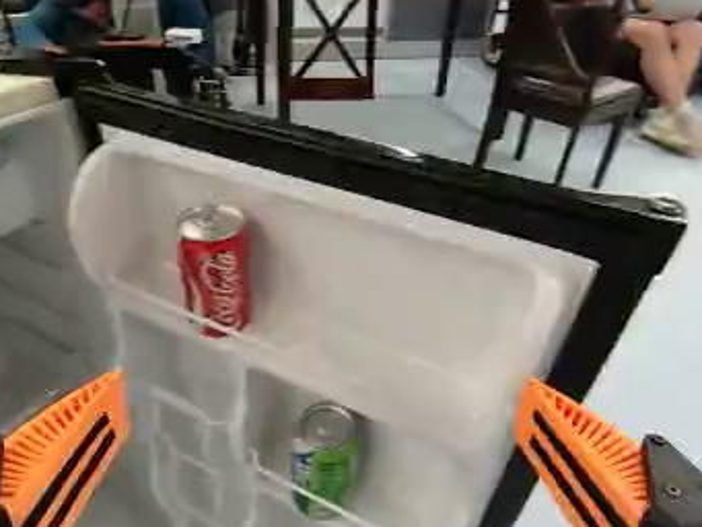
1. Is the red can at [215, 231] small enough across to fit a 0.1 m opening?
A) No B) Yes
B
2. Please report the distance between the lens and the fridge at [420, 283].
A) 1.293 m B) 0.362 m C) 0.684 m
B
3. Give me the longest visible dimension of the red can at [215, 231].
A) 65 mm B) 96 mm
B
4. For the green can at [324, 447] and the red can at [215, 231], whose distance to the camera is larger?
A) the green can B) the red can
A
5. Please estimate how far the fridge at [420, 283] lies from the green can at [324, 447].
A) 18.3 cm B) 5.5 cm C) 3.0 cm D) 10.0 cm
A
